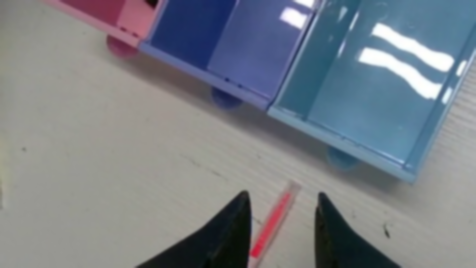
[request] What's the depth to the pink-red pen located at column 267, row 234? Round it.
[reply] 11 in
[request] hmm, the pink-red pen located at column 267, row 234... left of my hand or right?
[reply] left
